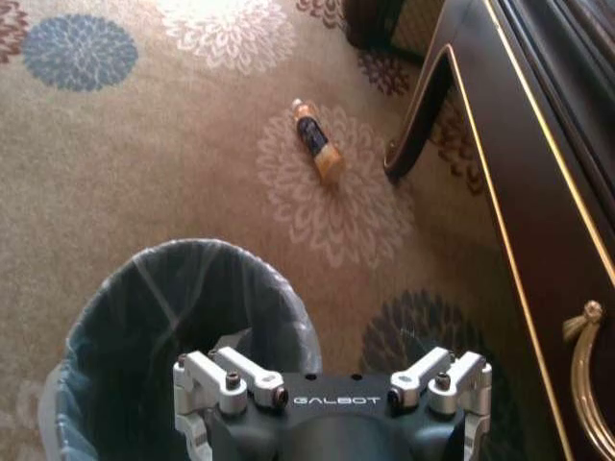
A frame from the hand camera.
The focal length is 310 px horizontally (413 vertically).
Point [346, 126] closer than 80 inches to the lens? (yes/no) Yes.
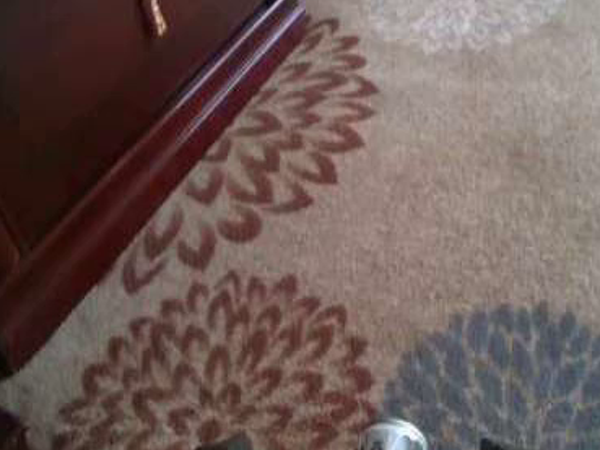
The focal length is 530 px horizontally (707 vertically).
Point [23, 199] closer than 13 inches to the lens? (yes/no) No.
